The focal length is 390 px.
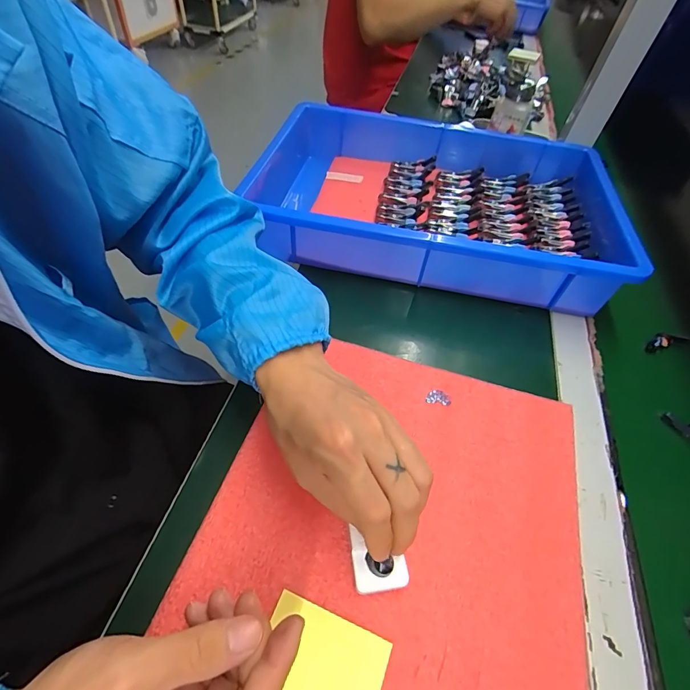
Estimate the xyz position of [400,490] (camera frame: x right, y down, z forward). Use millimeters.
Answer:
(32, 84, 225)

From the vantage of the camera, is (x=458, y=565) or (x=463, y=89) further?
(x=463, y=89)

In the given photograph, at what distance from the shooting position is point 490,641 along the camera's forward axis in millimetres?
245

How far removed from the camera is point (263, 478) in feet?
0.993

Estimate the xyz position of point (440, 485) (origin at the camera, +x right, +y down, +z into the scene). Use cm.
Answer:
(7.6, 11.1, 30.7)

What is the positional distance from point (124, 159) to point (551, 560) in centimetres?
41.6

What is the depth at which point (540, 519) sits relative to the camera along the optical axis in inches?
11.62

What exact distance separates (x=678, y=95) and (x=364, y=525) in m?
1.068

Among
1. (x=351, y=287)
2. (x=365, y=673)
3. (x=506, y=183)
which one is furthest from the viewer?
(x=506, y=183)

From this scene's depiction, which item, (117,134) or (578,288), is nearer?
(117,134)

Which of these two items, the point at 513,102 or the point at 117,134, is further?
the point at 513,102

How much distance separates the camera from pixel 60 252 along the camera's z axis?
26.2 centimetres

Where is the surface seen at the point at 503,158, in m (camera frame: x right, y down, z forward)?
(0.230, -0.271, 0.564)

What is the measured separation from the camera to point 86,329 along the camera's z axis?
11.17 inches

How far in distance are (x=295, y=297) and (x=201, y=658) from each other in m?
0.220

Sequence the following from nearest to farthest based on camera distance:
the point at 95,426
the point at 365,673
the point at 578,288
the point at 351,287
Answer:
the point at 365,673 → the point at 95,426 → the point at 578,288 → the point at 351,287

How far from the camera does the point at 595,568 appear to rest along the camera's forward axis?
0.932 feet

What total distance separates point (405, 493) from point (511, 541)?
119mm

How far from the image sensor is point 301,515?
28.7 centimetres

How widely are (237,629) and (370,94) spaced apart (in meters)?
1.227

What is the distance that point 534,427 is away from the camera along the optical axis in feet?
1.120

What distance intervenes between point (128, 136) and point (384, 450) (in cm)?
28.1

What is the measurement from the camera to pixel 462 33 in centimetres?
109.7
